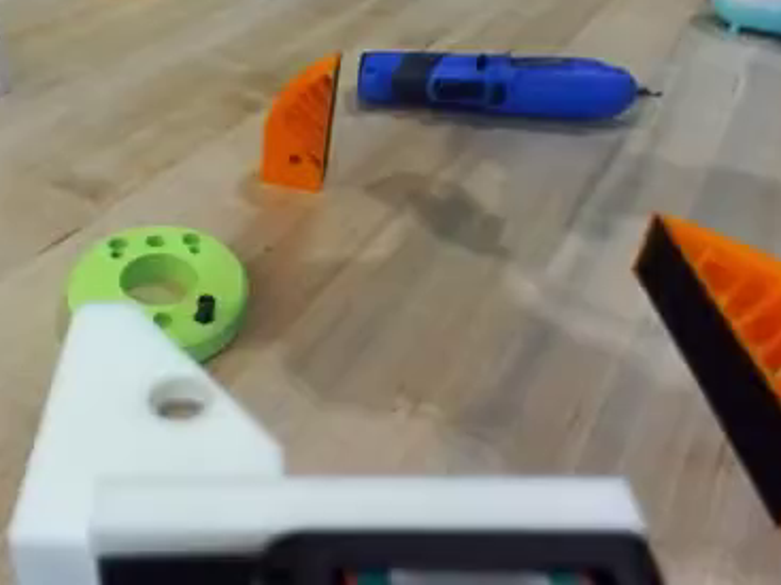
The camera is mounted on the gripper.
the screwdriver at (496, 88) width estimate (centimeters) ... 4.4
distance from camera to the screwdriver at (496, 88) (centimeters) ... 55.1
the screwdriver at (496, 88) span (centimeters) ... 21.9
